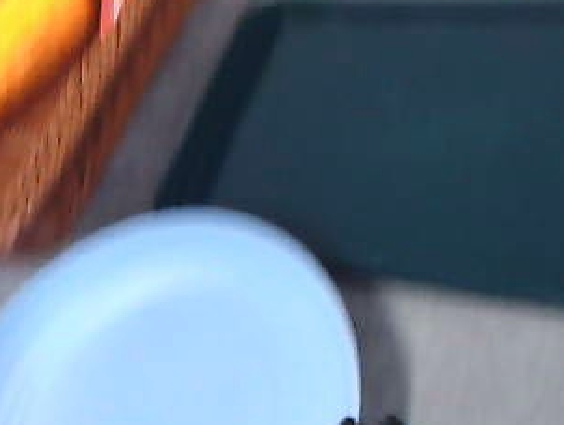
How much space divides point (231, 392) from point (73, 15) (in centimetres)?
25.4

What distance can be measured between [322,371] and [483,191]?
0.340 ft

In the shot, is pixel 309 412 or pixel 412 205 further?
pixel 412 205

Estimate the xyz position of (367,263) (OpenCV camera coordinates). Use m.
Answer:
(0.037, 0.022, 0.362)

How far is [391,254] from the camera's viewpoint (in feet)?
1.184

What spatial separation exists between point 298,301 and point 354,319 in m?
0.028

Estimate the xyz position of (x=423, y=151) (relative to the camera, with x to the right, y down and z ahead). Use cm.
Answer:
(6.5, -2.8, 38.1)

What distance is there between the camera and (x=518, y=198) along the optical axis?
0.349 meters

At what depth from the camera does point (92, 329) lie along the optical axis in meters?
0.409

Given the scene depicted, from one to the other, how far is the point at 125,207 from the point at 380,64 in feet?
0.499

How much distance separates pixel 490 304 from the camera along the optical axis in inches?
13.03

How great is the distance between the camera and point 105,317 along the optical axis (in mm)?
409

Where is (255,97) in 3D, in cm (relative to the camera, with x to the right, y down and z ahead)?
(-1.3, -6.0, 44.7)

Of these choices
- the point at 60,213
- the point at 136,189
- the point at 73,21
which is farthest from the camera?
the point at 73,21

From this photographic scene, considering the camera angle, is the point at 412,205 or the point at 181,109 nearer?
the point at 412,205

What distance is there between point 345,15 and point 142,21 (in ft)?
0.343

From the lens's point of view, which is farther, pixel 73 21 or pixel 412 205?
pixel 73 21

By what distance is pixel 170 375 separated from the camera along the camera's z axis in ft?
1.258

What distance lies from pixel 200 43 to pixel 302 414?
239mm

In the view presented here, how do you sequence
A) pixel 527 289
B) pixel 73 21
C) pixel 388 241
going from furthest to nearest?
pixel 73 21
pixel 388 241
pixel 527 289

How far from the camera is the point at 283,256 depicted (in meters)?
0.359

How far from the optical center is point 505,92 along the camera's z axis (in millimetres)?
378

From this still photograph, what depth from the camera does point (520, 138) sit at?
14.27 inches
